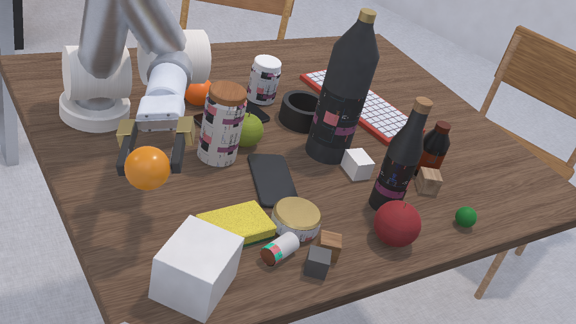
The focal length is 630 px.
[request] In this picture, how far from the camera is the can near (297, 218) (millimeters)? Answer in a sentence.
[reply] It's about 1055 millimetres away.
[request] Distance of the bottle near (434, 146) from the lens (millimeters)? Tell me briefly.
[reply] Somewhere near 1247 millimetres.
[request] Does the cube near (331, 243) sit beyond the 1900 millimetres mark from the camera?
[reply] no
